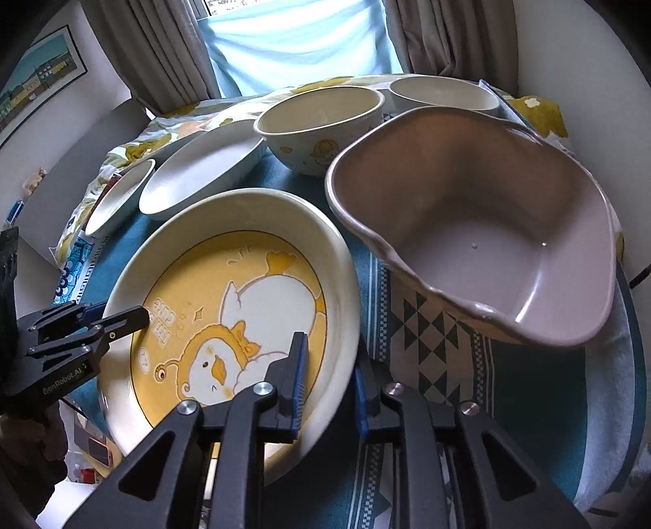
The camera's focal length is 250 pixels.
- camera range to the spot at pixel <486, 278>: 0.131 m
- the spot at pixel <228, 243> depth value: 0.179 m
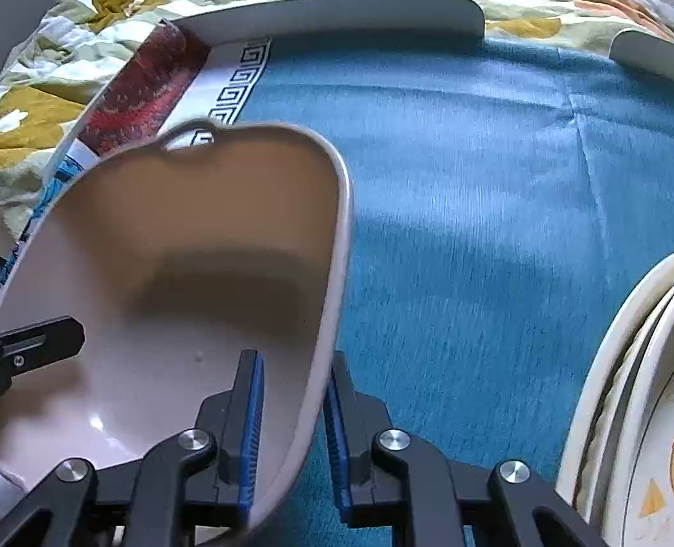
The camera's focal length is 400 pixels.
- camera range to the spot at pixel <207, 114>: 0.257 m
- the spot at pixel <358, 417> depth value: 0.088 m
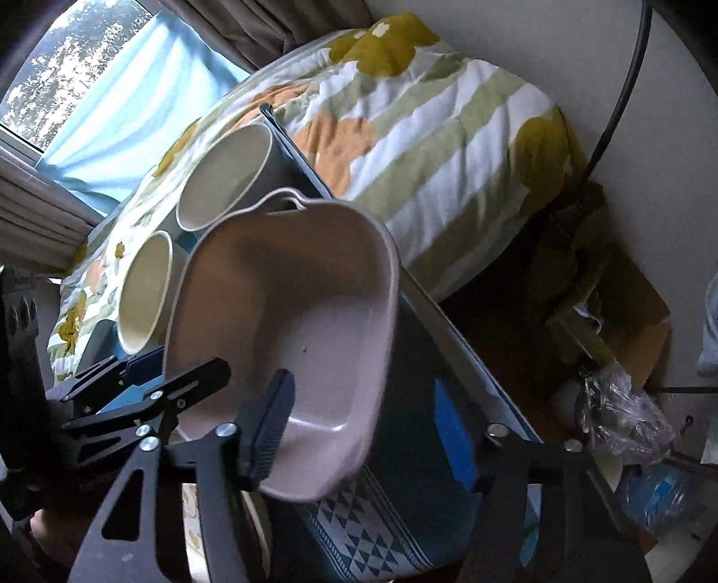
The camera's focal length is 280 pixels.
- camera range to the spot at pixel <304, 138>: 0.529 m
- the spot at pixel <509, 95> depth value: 0.364 m
